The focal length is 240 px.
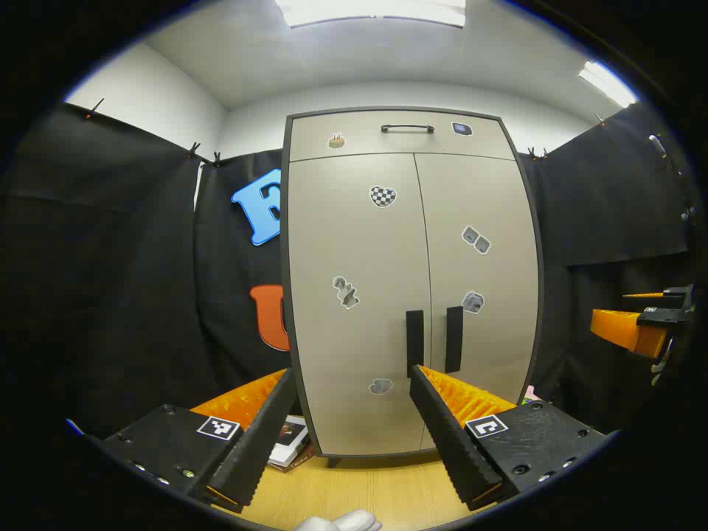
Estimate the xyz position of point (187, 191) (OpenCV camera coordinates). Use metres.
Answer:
(-0.693, -0.355, 0.761)

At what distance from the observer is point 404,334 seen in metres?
0.389

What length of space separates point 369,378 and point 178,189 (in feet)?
3.272

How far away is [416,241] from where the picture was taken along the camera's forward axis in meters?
0.395

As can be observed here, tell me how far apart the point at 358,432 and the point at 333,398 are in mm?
121

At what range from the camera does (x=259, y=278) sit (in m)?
0.888

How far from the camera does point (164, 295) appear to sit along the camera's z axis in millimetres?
623

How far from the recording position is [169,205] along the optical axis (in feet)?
2.210

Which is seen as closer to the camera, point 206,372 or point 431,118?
point 431,118

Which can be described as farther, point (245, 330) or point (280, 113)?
point (280, 113)

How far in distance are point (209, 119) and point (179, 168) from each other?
1015 millimetres

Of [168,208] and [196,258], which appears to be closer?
[168,208]

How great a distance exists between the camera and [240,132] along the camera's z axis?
136.7 cm

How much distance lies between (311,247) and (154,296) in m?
0.647

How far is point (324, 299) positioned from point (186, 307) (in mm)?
673

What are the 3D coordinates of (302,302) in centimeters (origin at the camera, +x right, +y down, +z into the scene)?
(-8.9, 7.3, 39.6)

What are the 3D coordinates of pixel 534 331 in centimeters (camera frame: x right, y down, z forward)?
(37.1, 15.2, 36.4)

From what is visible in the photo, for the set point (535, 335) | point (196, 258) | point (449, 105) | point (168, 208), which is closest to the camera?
point (535, 335)

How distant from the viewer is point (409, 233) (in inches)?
15.61

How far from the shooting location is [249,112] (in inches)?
54.64

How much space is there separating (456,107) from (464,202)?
1.669 meters

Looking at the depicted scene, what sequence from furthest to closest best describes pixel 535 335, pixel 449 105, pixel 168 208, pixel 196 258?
pixel 449 105, pixel 196 258, pixel 168 208, pixel 535 335

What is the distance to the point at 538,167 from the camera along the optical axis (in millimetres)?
724
